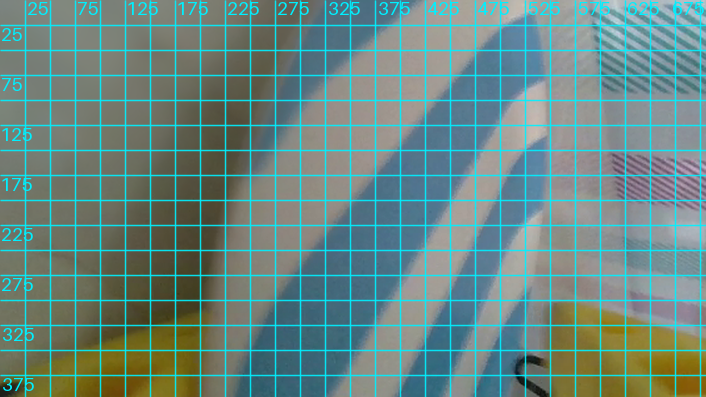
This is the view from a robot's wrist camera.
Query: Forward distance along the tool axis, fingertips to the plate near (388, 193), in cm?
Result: About 4.6 cm.
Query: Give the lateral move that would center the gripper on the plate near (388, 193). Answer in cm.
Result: 0.2 cm to the left.
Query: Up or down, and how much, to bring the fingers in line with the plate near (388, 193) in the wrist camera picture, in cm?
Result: 0.2 cm up.
